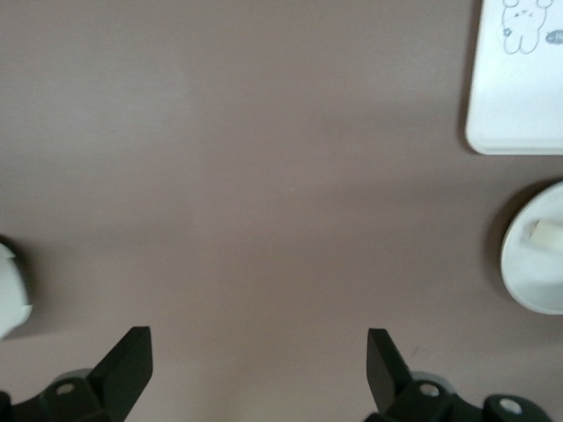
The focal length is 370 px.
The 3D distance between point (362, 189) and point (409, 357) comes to 27.9 cm.
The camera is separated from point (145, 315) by 52.0 cm.
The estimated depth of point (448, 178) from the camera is 48.5 cm.
